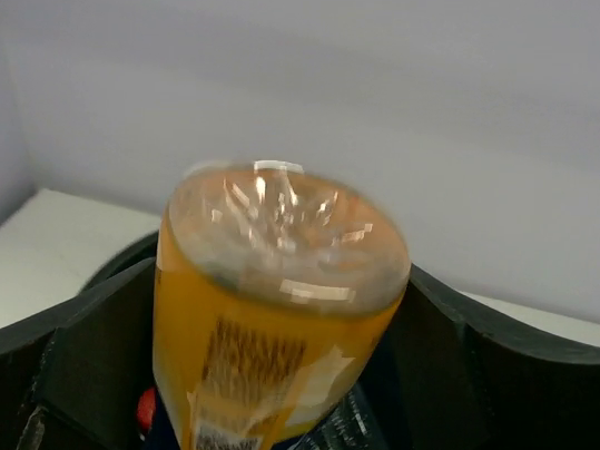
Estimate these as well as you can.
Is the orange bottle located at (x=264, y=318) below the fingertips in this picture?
Yes.

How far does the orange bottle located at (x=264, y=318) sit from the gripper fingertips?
Measured at the fingertips, my distance to the orange bottle located at (x=264, y=318) is 56 mm.

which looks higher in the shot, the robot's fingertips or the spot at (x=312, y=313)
The robot's fingertips are higher in the shot.

